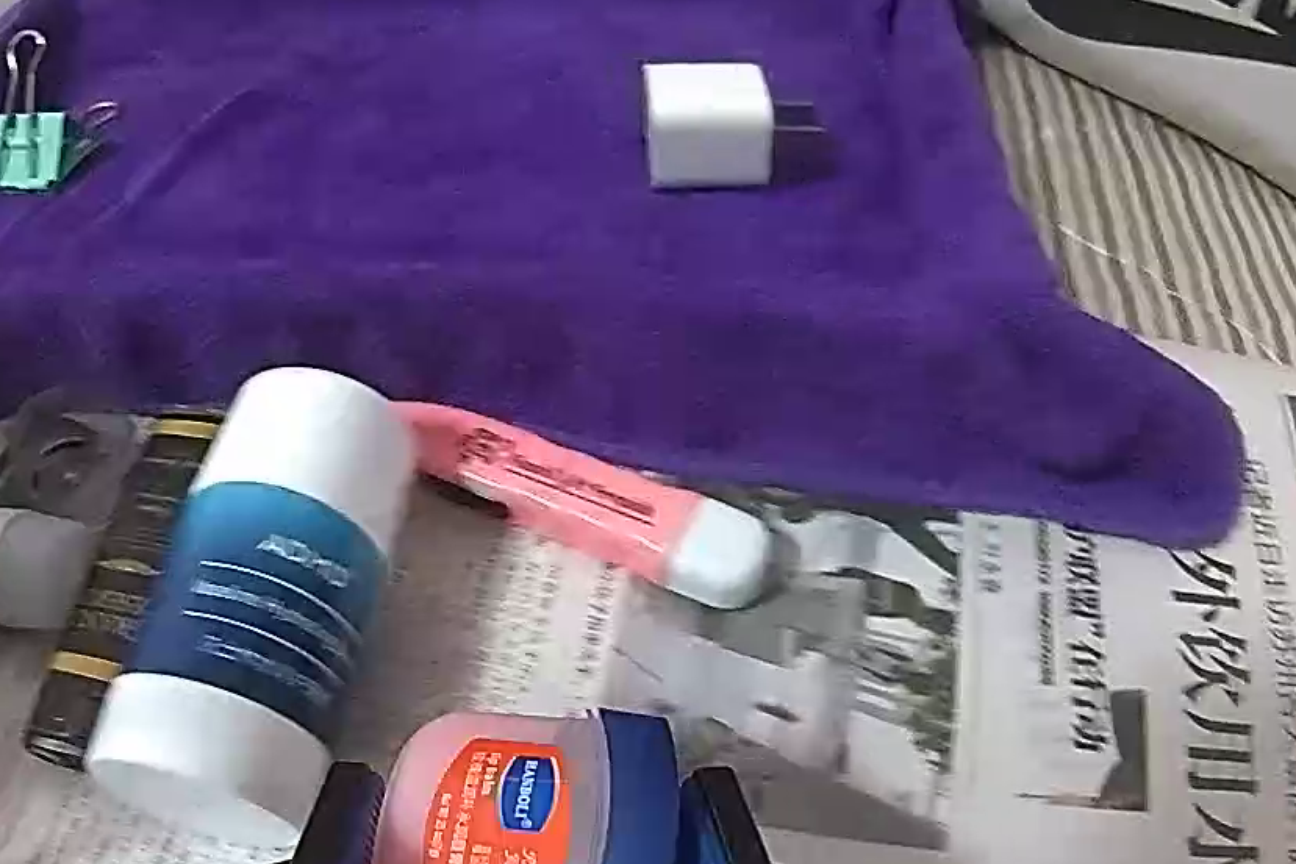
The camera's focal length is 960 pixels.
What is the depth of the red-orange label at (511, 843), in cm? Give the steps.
True size ≈ 1.6 cm
Endpoints: (426, 838), (567, 847)
Apparent size = √((567 − 426)² + (847 − 838)²) = 141 px
Distance = focal length × true size ÷ apparent size = 960 × 1.6 ÷ 141 = 10.9 cm
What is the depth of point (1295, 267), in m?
0.205
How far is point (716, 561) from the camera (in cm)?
15.9
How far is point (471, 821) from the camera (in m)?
0.105
